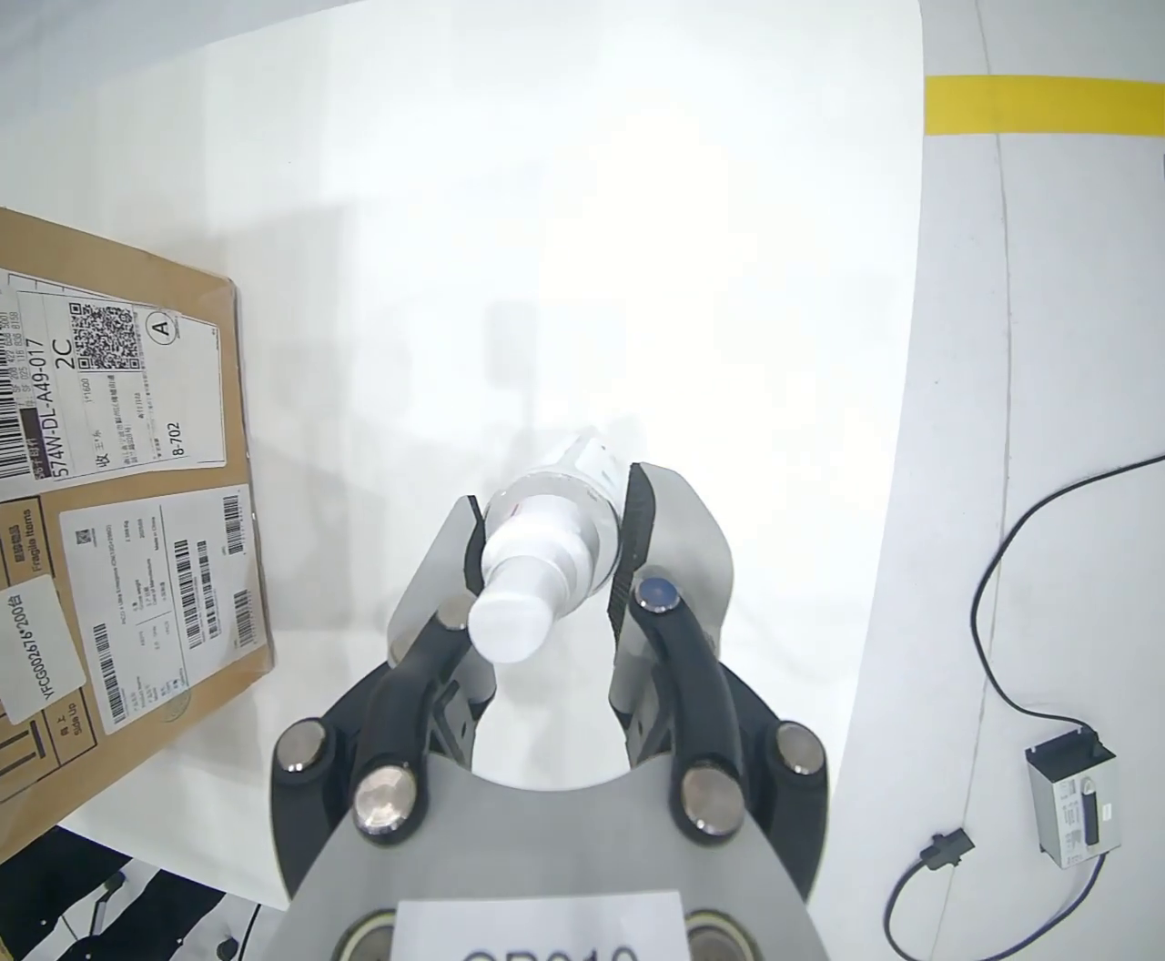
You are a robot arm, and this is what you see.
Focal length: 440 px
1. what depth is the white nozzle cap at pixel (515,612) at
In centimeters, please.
Approximately 7.6 centimeters.
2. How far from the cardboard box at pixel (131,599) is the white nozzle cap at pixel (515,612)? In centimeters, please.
Approximately 21.7 centimeters.
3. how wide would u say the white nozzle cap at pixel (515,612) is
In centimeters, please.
Approximately 1.3 centimeters.
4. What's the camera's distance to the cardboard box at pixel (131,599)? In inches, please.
Approximately 7.3 inches.
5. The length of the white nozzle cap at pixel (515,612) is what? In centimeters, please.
Approximately 2.0 centimeters.
